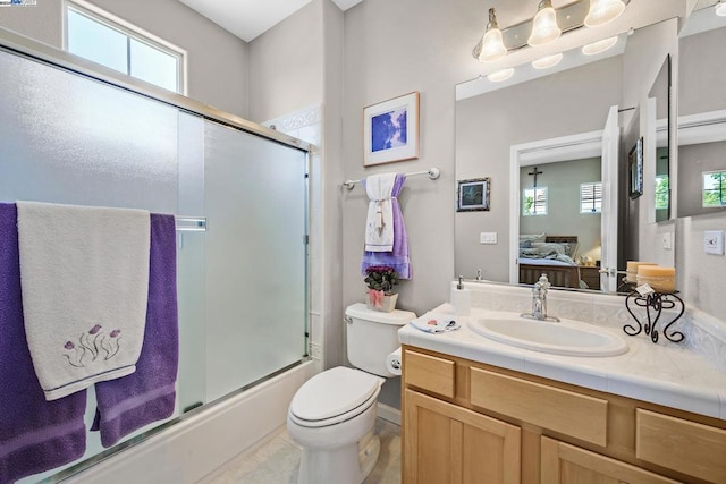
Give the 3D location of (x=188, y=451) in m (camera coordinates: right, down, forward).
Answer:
(-0.79, 0.95, 1.31)

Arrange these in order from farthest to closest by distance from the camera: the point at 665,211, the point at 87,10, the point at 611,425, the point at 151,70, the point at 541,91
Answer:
the point at 151,70 → the point at 87,10 → the point at 541,91 → the point at 665,211 → the point at 611,425

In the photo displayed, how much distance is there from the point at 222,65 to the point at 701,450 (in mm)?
3068

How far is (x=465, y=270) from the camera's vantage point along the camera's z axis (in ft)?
5.03

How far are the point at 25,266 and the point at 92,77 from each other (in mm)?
704

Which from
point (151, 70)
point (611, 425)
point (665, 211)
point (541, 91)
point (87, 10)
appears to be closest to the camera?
point (611, 425)

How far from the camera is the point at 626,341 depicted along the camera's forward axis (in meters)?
1.00

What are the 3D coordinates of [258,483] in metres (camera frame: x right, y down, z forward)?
(-0.49, 1.14, 1.36)

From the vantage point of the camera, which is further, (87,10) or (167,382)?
(87,10)

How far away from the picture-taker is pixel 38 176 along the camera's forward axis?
97 centimetres

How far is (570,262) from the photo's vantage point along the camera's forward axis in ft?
4.17

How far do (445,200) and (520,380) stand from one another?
961 millimetres

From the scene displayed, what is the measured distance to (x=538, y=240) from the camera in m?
1.34

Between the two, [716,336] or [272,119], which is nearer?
[716,336]

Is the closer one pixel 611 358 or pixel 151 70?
pixel 611 358

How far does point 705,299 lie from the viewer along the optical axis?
91cm

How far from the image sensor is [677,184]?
997 mm

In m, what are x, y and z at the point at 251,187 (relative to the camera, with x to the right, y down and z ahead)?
(-0.64, -0.31, 1.65)

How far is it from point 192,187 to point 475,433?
5.14 feet

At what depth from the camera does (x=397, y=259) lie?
1.67 meters

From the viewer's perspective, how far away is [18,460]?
0.86 m

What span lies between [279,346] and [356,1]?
7.46 feet

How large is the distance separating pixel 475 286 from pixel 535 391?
2.11ft
